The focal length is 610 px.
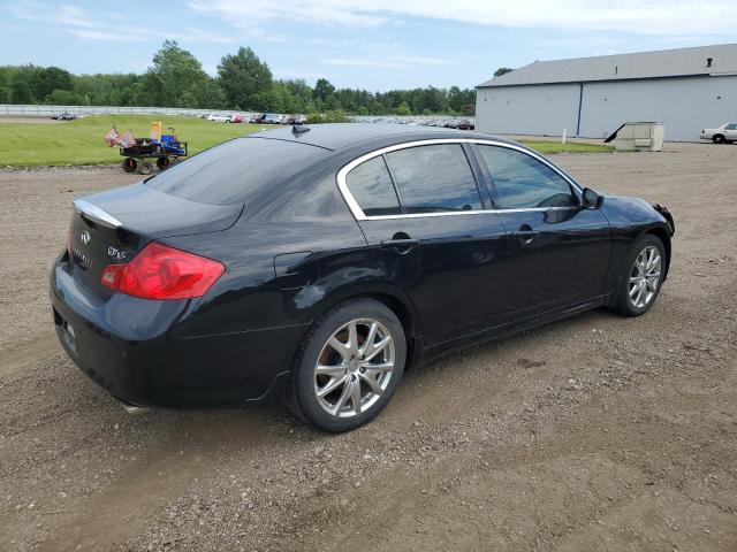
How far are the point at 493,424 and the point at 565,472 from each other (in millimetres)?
552

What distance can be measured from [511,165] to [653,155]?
2680 cm

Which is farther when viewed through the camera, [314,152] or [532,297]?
[532,297]

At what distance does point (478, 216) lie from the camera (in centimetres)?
390

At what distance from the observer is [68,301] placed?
3.21 metres

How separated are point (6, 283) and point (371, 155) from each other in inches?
175

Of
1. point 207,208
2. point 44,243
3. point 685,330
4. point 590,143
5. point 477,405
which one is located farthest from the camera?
point 590,143

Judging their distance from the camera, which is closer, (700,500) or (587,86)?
(700,500)

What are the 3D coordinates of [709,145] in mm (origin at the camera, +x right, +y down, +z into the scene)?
(22135, -8473, 39719)

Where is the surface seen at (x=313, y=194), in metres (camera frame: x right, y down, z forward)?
(-0.29, -0.43, 3.28)

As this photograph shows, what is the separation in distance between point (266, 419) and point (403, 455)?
34.3 inches

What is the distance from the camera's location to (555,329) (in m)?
5.14

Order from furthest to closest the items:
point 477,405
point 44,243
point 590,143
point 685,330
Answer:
point 590,143
point 44,243
point 685,330
point 477,405

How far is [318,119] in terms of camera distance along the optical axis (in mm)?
42375

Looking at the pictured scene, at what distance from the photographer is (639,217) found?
5109 mm

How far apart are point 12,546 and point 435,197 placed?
2770 mm

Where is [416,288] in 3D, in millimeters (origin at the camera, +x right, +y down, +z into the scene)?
(277, 70, 3555)

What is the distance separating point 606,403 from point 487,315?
0.92 m

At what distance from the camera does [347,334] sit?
3.33m

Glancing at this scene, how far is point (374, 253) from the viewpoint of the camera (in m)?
3.32

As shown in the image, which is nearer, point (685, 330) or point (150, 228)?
point (150, 228)

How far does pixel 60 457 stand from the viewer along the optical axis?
3.18m

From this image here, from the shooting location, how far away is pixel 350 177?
3439 mm
